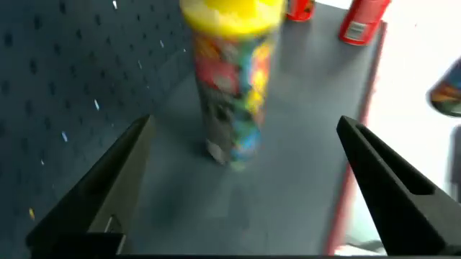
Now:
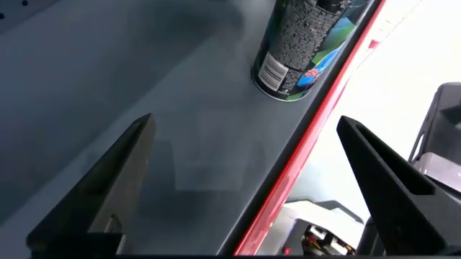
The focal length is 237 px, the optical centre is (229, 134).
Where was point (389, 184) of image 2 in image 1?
on the gripper
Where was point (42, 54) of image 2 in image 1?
hidden
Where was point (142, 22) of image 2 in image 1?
[183, 160]
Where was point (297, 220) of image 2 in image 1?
out of view
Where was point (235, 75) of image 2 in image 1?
[267, 196]
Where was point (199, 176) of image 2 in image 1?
out of view
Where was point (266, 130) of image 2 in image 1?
[305, 248]
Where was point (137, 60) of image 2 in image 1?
[186, 199]
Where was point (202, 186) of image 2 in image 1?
out of view
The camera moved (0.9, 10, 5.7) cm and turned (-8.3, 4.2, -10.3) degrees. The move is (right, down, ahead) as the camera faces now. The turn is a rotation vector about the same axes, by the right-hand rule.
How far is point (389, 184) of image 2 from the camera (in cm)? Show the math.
Same point in image 1: it moves with the camera, so can't triangulate
Estimated depth ≈ 8.5 cm
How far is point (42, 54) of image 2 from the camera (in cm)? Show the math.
Same point in image 1: hidden, so can't triangulate
Estimated depth ≈ 22.8 cm
